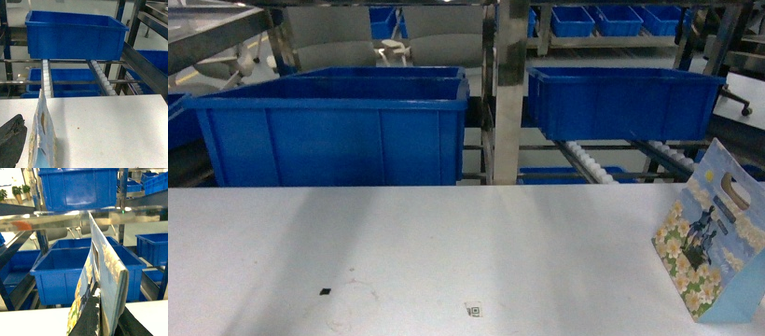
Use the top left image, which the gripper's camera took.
Along the camera's viewing axis, the table at (118,139) is 51.8 centimetres out.
The distance between the lens and the surface at (60,135) is 51.1 centimetres.
Behind the surface at (155,75), at a greater camera distance, sits the surface at (139,65), by 13.5 centimetres.
From the lens, the surface at (129,24) is about 124.7 centimetres away.
In this image, the depth of the surface at (101,58) is roughly 104.5 centimetres.
The image puts the surface at (58,130) at a depth of 52.2 centimetres.
